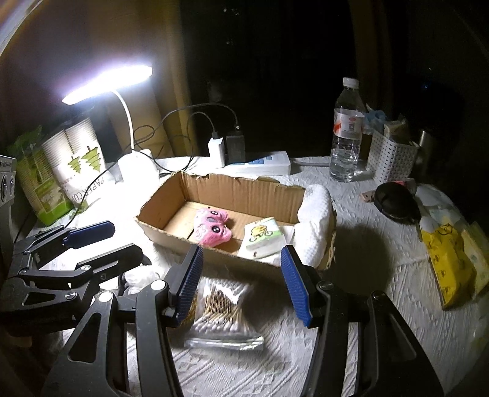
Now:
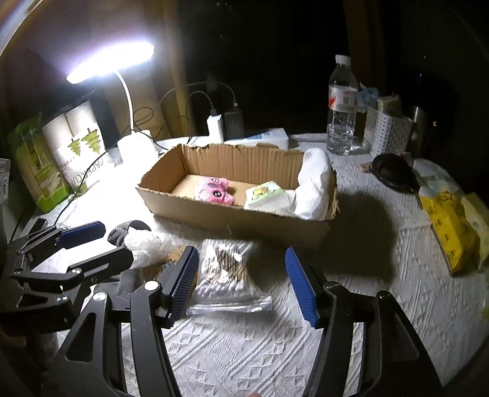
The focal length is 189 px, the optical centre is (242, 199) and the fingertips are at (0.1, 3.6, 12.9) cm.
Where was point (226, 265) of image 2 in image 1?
[221, 306]
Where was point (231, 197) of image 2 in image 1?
[230, 232]
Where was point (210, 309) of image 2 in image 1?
[207, 344]
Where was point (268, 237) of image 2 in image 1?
[264, 278]
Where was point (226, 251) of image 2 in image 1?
[222, 292]
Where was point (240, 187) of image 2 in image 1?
[240, 218]
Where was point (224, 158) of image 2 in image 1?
[224, 189]
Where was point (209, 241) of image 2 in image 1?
[207, 280]
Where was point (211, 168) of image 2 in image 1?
[210, 197]
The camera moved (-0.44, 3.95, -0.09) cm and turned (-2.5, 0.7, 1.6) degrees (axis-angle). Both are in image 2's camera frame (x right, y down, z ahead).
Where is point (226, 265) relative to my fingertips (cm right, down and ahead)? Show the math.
Match in image 1: (221, 306)
Lens distortion: too large to triangulate
Estimated depth ≈ 18.2 cm
Right of the camera ≈ -1.6 cm
Down from the camera ≈ 6.7 cm
From the fingertips = (right, down, depth) - fingertips = (-1.6, 6.7, 18.2) - (0.1, 3.6, 12.9) = (-1.7, 3.1, 5.3) cm
Would the fingertips close on that exact spot? no
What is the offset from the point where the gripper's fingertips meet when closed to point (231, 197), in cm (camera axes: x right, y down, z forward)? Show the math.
Match in image 1: (230, 232)
Lens distortion: small
Corrected for the turn = (230, 232) rotated by (2.5, -0.7, -1.6) degrees = (229, 224)
Parallax in y = 224 - 197 = 27 px
Pixels from centre = 224 - 199 = 25 px
Depth = (focal length · move down - pixels from centre · move ahead) / parallax = (189 · 3.95 - 25 · (-0.09)) / 27 = (746.55 - (-2.25)) / 27 = 748.8 / 27 = 27.7 cm
Right of the camera = (x - centre x) · depth / focal length = (231 - 242) · 27.7 / 189 = -1.6 cm
Down from the camera = (y - centre y) · depth / focal length = (197 - 199) · 27.7 / 189 = -0.3 cm
From the fingertips = (right, down, depth) - fingertips = (-1.6, -0.3, 27.7) - (0.1, 3.6, 12.9) = (-1.7, -3.9, 14.8) cm
Would the fingertips close on that exact spot? no
